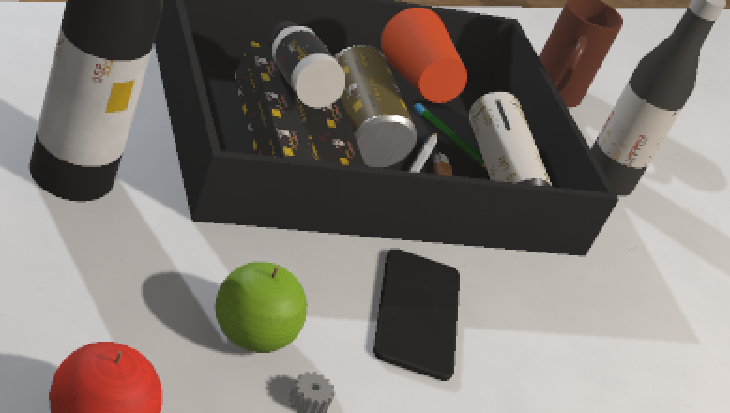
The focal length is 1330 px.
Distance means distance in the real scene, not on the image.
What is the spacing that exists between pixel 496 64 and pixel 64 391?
75.6cm

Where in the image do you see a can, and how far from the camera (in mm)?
(376, 107), 1275 mm

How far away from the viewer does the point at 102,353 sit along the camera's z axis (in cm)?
91.3

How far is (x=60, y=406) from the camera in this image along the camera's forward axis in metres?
0.901

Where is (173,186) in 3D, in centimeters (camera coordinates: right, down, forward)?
(-17.2, -1.8, 119.0)

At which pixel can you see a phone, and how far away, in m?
(417,314), 1.157 m

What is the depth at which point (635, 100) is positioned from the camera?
1.359 meters

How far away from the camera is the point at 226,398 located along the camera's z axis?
1.019 meters

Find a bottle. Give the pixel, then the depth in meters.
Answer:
(306, 64), 1.208 meters

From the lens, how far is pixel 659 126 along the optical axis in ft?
4.482

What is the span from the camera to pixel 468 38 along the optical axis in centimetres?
147.9

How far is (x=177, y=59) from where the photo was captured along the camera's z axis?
4.134 feet

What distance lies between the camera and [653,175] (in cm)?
147.8

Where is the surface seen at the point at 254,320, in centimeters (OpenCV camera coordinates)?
(-8.5, 8.7, 102.4)
